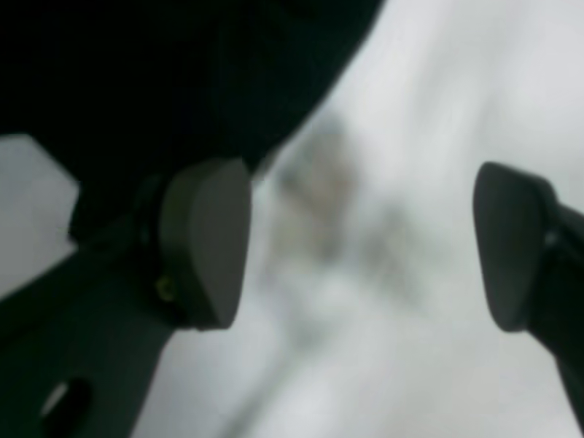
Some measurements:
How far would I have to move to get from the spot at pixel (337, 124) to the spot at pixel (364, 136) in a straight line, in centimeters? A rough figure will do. 2 cm
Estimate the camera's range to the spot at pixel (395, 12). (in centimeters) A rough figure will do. Estimated at 24 cm.
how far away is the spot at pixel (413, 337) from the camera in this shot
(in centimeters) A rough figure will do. The camera is 20 cm from the spot at pixel (413, 337).
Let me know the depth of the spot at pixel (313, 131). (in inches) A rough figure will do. 9 in.
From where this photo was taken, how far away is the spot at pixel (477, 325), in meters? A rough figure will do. About 0.19 m.
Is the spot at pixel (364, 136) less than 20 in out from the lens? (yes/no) yes
